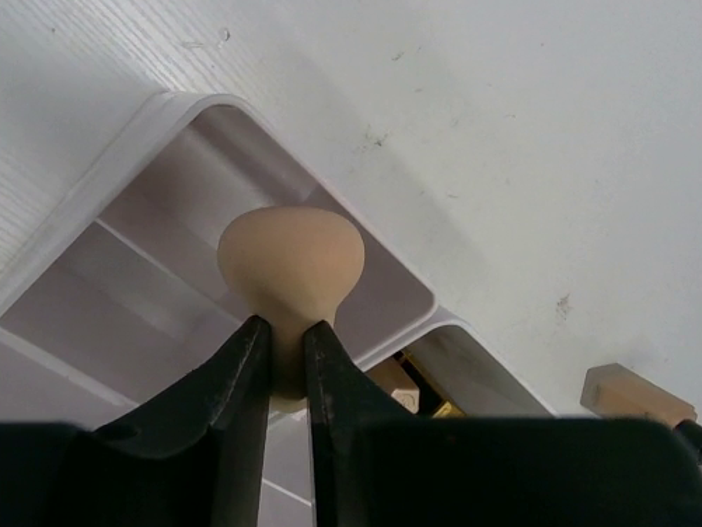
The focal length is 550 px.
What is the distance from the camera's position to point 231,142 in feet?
0.827

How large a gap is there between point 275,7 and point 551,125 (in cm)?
18.2

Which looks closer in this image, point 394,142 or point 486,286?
point 394,142

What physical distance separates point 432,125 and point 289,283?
198mm

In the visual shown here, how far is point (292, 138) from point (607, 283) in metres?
0.262

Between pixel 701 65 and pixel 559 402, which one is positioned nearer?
pixel 701 65

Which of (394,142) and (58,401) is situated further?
(394,142)

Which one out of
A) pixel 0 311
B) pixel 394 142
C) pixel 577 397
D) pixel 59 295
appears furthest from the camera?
pixel 577 397

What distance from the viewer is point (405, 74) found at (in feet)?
0.945

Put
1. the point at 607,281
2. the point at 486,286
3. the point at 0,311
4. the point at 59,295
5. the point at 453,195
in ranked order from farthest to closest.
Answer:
the point at 607,281 > the point at 486,286 > the point at 453,195 > the point at 59,295 > the point at 0,311

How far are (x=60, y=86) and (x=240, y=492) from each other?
0.205 metres

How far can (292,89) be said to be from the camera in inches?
10.45

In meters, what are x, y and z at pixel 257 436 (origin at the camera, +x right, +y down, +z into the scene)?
(-0.019, 0.036, 0.112)

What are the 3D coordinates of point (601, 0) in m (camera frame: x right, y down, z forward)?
(0.144, -0.151, 0.325)

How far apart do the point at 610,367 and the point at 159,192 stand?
0.356 metres

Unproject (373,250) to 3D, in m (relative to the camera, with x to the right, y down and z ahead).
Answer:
(0.007, -0.004, 0.172)

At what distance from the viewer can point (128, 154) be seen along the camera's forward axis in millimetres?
166

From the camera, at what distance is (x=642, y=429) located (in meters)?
0.035

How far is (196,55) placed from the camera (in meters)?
0.242

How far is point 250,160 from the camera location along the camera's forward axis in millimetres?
260

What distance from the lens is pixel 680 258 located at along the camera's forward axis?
1.410ft

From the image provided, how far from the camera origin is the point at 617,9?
1.085ft

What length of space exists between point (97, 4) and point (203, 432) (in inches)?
8.54
